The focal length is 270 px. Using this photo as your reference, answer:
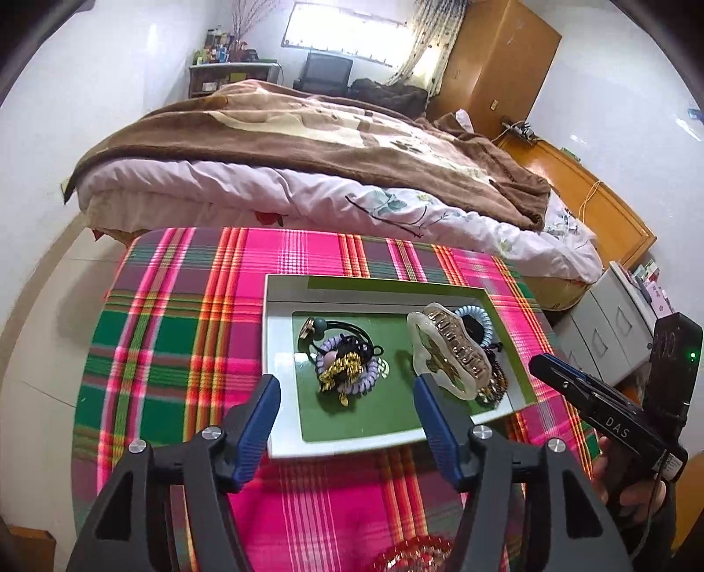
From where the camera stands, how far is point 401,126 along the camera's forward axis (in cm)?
136.1

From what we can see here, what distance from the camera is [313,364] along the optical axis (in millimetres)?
217

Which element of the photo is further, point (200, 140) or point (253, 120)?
point (253, 120)

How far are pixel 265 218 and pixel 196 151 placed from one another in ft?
0.781

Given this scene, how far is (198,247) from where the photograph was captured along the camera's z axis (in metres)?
0.264

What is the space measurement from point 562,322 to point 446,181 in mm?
764

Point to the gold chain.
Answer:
(341, 369)

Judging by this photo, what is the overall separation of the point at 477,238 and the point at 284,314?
0.565 metres

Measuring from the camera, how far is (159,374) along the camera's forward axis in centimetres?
17.1

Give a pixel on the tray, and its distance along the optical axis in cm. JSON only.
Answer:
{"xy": [277, 351], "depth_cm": 21.5}

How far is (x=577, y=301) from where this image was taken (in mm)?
819

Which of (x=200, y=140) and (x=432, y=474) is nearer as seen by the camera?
(x=432, y=474)

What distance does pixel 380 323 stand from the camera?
262 mm

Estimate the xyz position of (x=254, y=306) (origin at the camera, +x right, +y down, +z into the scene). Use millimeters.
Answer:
(-87, -2, 238)

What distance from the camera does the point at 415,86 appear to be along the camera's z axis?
6.006 ft

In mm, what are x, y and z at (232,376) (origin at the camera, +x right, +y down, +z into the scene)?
(-90, 53, 191)

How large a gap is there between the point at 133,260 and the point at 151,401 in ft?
0.555

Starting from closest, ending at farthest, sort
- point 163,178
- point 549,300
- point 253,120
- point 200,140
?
point 163,178 → point 200,140 → point 253,120 → point 549,300

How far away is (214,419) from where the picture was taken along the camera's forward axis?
0.167 meters
